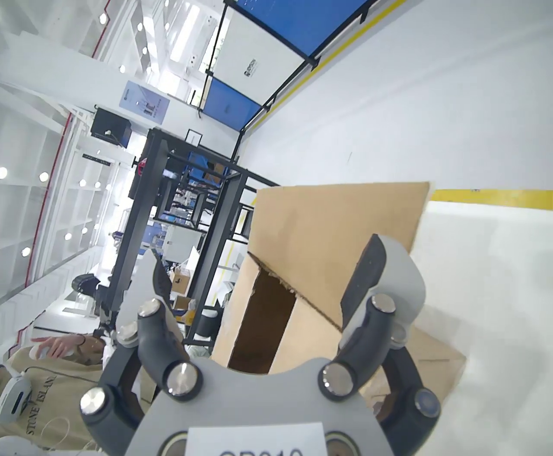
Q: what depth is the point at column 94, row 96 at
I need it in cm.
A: 285.8 cm
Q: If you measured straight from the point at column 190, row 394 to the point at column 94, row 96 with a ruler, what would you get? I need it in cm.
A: 420.7 cm
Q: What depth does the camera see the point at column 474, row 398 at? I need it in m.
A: 0.182 m
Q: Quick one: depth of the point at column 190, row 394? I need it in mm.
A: 50 mm
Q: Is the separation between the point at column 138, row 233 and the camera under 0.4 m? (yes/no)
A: no
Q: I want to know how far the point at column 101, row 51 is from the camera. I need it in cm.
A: 316.8 cm
